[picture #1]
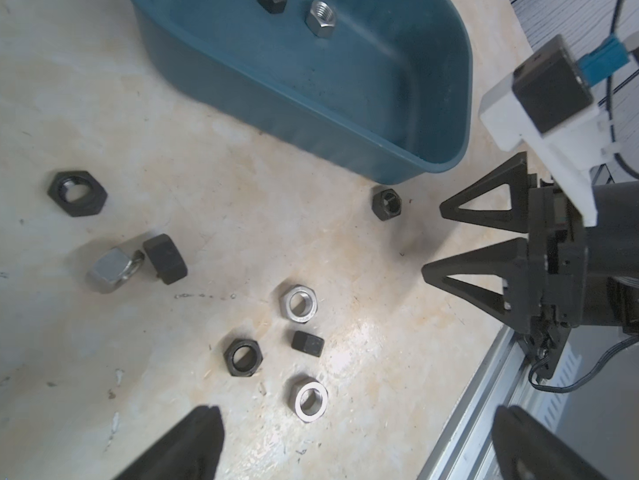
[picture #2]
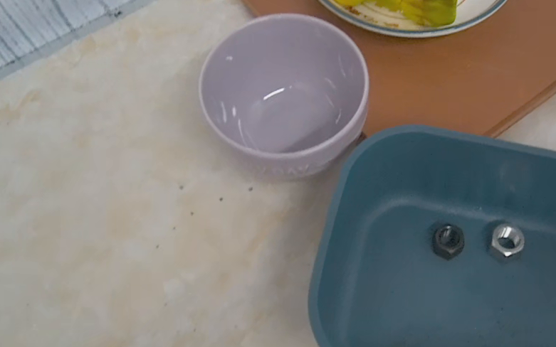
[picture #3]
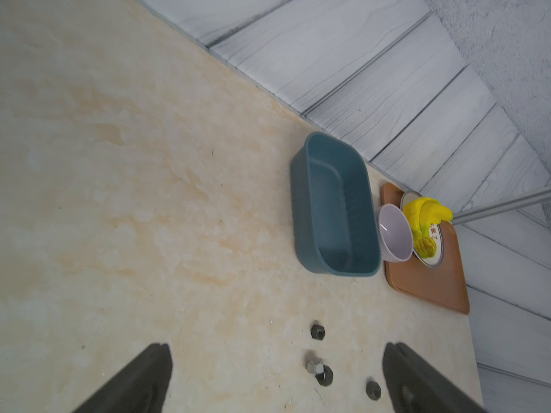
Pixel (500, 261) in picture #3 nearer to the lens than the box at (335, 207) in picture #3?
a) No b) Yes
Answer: a)
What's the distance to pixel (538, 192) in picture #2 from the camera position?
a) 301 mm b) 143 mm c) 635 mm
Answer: a)
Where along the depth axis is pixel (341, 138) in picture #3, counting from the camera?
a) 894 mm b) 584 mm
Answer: b)
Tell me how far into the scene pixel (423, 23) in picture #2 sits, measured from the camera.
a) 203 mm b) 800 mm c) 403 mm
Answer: c)
